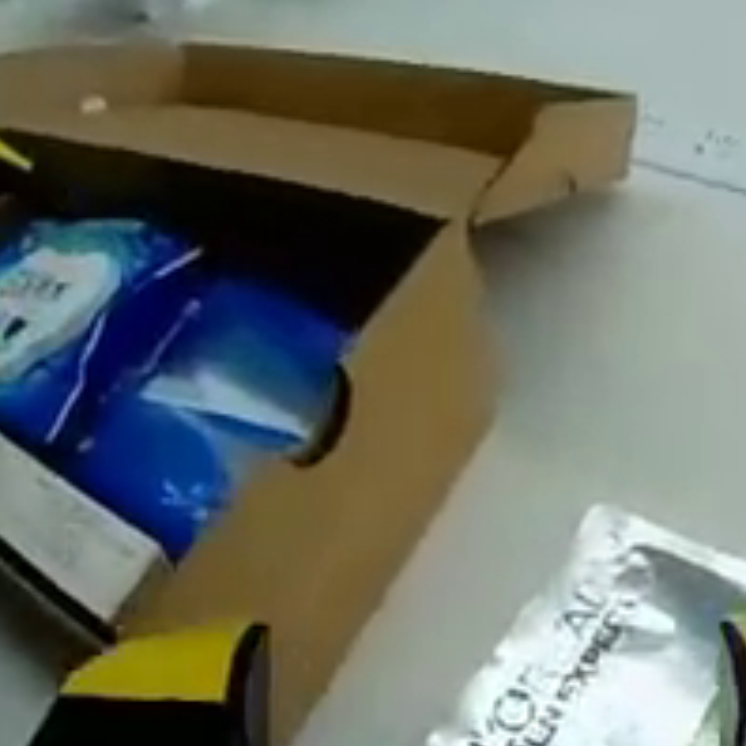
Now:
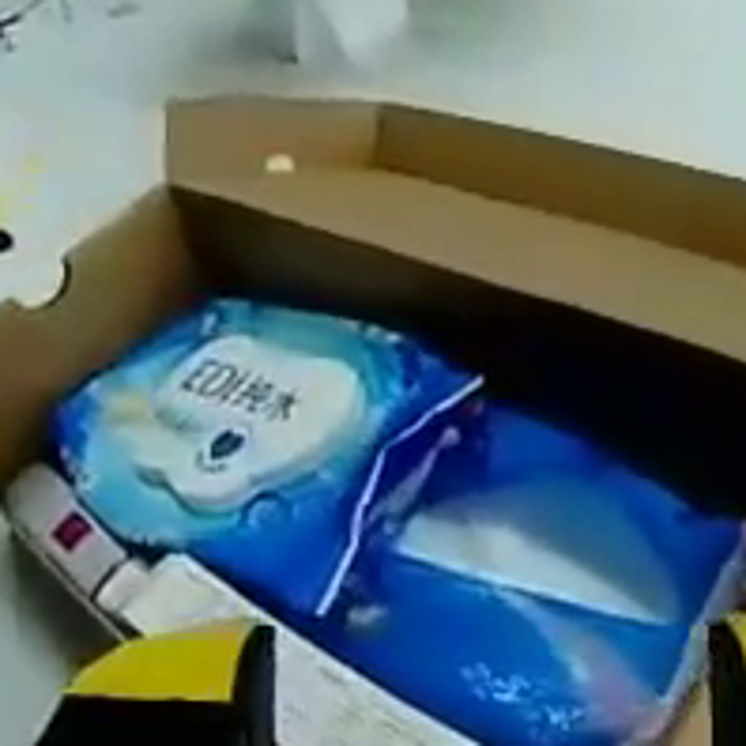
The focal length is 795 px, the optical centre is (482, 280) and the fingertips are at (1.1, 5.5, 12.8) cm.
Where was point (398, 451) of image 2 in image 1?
[128, 314]
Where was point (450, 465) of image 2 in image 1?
[188, 330]
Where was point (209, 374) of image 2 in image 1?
[17, 280]
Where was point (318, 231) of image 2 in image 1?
[90, 146]
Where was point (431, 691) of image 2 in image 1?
[128, 500]
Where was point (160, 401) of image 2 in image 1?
out of view
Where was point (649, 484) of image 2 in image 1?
[331, 326]
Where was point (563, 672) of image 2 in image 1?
[224, 479]
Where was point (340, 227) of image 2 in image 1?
[107, 141]
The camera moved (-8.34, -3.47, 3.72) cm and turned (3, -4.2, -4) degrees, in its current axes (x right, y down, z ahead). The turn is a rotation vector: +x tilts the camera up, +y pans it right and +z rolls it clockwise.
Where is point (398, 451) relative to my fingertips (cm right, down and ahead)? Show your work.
Match in image 1: (128, 314)
Lens distortion: too large to triangulate
Depth ≈ 23.3 cm
Right of the camera = (x - centre x) · depth / focal length = (398 - 482) · 23.3 / 795 = -2.5 cm
Down from the camera = (y - centre y) · depth / focal length = (451 - 280) · 23.3 / 795 = 5.0 cm
Offset = (right, down, depth) - fingertips = (-2.5, 5.0, 23.3) - (1.1, 5.5, 12.8) = (-3.6, -0.5, 10.5) cm
Between the fingers? no
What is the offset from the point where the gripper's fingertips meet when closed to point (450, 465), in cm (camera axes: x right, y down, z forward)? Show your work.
Match in image 1: (188, 330)
Lens distortion: too large to triangulate
Depth ≈ 24.1 cm
Right of the camera = (x - centre x) · depth / focal length = (450 - 482) · 24.1 / 795 = -1.0 cm
Down from the camera = (y - centre y) · depth / focal length = (465 - 280) · 24.1 / 795 = 5.6 cm
Offset = (right, down, depth) - fingertips = (-1.0, 5.6, 24.1) - (1.1, 5.5, 12.8) = (-2.1, 0.1, 11.3) cm
Between the fingers? no
